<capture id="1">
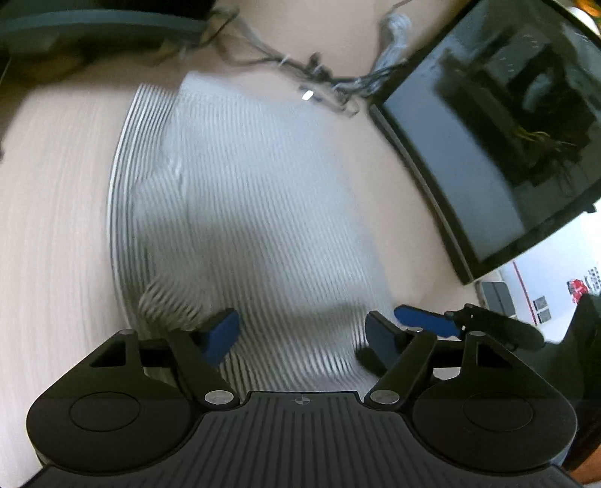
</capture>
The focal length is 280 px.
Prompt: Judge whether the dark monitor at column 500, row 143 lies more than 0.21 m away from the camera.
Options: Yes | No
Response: Yes

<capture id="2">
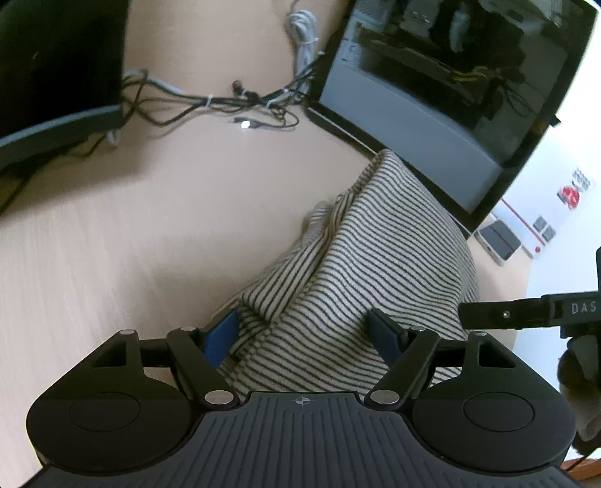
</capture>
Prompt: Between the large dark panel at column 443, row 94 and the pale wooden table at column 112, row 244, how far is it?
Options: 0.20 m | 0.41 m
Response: 0.41 m

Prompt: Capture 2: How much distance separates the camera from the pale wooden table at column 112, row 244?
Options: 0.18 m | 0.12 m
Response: 0.18 m

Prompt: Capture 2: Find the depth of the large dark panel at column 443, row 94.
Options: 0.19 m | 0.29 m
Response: 0.29 m

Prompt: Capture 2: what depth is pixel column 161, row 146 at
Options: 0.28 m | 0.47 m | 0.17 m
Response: 0.28 m

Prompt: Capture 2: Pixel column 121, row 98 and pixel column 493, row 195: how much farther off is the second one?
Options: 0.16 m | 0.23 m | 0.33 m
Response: 0.16 m

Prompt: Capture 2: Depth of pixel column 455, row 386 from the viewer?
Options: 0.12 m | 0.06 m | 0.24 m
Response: 0.06 m

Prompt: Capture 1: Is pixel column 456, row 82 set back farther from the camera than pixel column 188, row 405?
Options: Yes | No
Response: Yes

